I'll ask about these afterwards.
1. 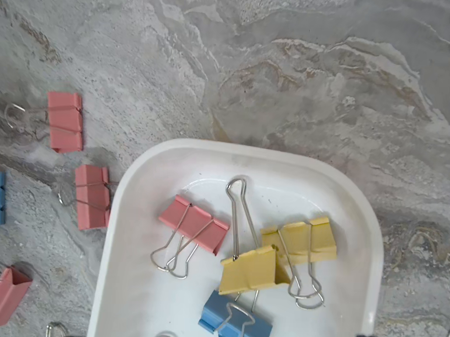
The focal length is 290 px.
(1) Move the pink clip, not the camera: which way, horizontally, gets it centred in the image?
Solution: Right.
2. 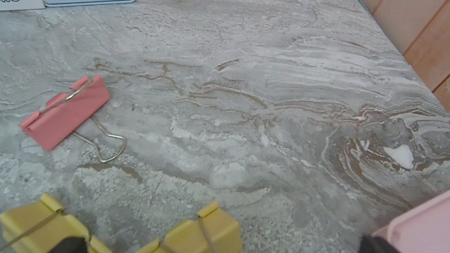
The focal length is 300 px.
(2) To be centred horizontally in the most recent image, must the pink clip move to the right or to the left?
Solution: Right.
